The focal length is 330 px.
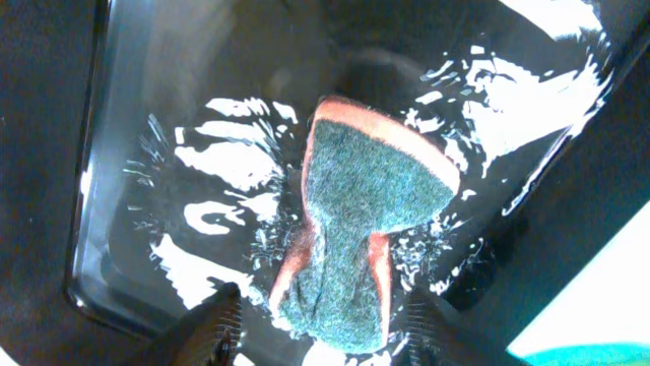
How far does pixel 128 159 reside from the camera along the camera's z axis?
0.483 ft

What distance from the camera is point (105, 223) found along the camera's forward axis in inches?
6.38

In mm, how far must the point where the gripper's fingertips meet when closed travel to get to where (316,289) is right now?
32

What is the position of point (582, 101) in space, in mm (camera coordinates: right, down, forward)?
(87, -28, 111)

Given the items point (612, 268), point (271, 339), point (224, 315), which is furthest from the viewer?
point (271, 339)

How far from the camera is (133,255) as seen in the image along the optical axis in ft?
0.550

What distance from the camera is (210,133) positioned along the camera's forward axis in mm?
137

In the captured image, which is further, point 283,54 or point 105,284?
point 105,284

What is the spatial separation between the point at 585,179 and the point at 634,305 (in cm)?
7.7

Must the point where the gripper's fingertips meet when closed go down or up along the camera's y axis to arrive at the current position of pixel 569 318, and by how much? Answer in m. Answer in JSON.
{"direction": "down", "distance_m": 0.025}

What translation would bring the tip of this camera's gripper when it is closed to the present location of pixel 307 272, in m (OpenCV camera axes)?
(-0.006, 0.000, 0.031)

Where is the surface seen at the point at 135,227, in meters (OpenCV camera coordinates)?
(-0.094, 0.021, 0.161)

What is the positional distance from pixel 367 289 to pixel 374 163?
0.050 meters

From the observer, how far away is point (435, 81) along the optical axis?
117 mm

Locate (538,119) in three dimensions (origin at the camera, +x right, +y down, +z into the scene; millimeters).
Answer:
(75, -23, 116)

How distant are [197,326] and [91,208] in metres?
0.129

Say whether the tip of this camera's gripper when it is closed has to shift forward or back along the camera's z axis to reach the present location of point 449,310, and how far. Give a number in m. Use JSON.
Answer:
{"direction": "back", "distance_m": 0.020}

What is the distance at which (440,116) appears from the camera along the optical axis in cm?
12.1

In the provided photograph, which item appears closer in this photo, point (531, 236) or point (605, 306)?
point (531, 236)

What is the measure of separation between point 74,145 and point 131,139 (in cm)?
2.2

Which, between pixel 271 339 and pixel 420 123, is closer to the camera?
pixel 420 123

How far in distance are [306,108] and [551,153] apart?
3.61 inches

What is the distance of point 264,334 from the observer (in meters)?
0.175

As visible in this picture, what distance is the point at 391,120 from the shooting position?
0.353 ft

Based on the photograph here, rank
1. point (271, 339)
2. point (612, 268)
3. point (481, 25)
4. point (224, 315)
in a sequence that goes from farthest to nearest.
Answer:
point (271, 339) > point (612, 268) > point (481, 25) > point (224, 315)

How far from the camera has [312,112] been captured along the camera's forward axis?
0.128m

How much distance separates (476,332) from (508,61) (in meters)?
0.090
